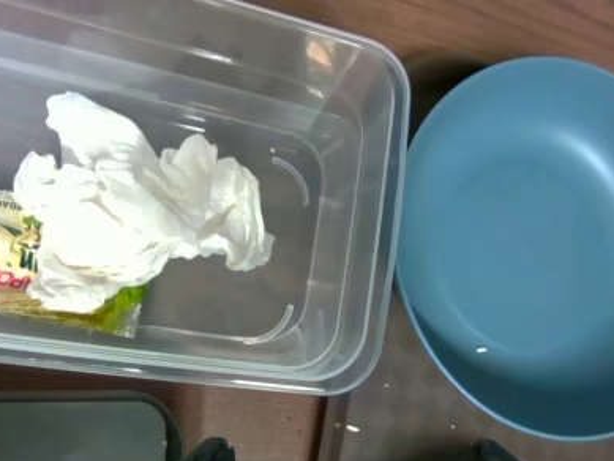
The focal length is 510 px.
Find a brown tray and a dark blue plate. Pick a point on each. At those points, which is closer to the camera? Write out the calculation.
Brown tray: pixel (401, 427), depth ≈ 28.3 cm
Dark blue plate: pixel (562, 258), depth ≈ 31.7 cm
Compare the depths: 28.3 < 31.7
Answer: brown tray
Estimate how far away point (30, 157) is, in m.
0.210
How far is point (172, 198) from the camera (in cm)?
20.7
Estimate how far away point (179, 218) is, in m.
0.205
